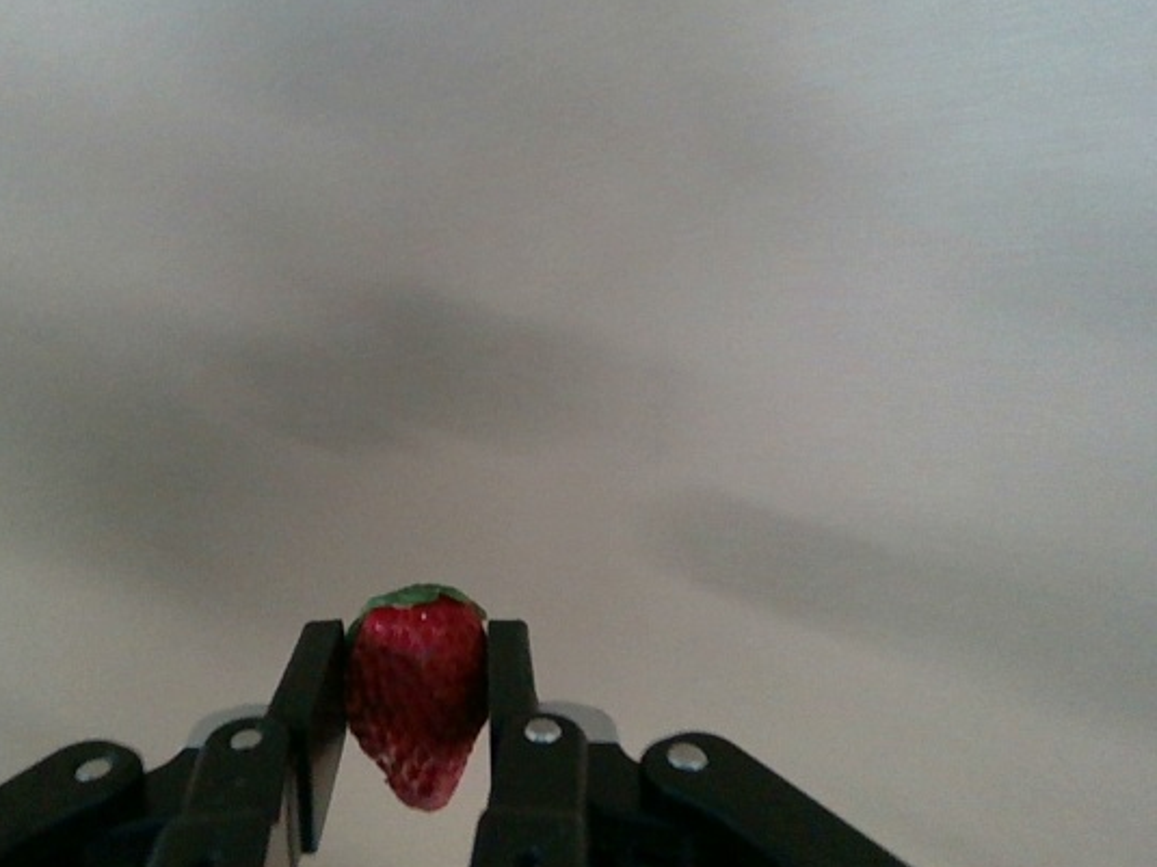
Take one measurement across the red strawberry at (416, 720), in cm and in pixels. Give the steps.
Real span ≈ 3.9 cm
Edges: (416, 587), (416, 807)
Span in pixels = 807 - 587 = 220 px
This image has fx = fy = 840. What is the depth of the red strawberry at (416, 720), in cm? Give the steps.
Distance from the camera = focal length * real span / span in pixels = 840 * 3.9 / 220 = 14.9 cm
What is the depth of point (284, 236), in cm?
24.7
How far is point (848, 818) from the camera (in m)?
0.257
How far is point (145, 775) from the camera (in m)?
0.114
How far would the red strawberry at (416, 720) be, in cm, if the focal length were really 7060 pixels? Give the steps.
Distance from the camera = focal length * real span / span in pixels = 7060 * 3.9 / 220 = 125.2 cm
